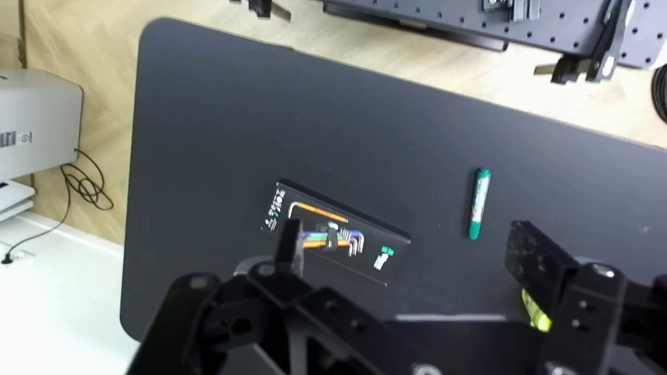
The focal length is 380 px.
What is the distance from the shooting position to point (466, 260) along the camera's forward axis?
2.150 ft

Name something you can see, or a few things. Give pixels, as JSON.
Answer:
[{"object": "cup", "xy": [534, 309]}]

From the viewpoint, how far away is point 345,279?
70.9 cm

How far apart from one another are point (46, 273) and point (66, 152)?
0.532 meters

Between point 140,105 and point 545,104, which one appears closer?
point 140,105

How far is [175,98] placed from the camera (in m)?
0.659

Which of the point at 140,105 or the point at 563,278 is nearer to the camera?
the point at 563,278

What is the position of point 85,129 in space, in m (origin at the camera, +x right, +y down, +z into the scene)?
(-1.110, -0.267, 1.697)

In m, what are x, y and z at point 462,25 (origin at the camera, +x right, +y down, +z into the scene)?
(0.176, -0.228, 0.529)

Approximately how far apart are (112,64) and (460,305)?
1619mm

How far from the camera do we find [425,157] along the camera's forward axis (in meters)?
0.616

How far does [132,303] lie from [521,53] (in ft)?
4.352

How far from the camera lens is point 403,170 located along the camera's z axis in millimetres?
628

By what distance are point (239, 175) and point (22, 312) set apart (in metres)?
1.345

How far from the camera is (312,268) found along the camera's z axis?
71.5 centimetres

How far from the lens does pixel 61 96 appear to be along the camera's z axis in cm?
157.2

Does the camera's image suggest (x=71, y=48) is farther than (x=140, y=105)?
Yes

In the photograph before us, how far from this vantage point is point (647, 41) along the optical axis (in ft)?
1.595
